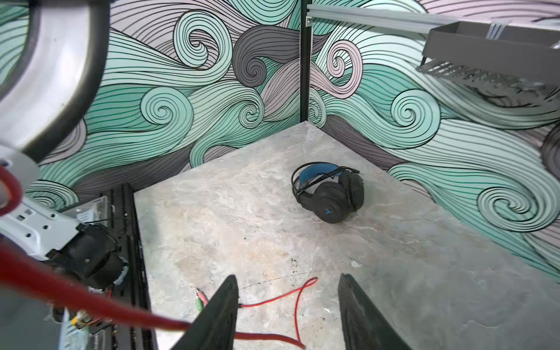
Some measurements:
To keep clear of the blue angular emblem at 329,211, which way should the gripper head, right or left, from the camera's view?
Answer:
left
Shifting the gripper to the camera's left: is that moving closer to the black headphones at 330,193?
Answer:
no
Relative to the black headphones at 330,193, does the gripper go toward or away from it when sliding slightly left in the camera's view?
Answer:
away from
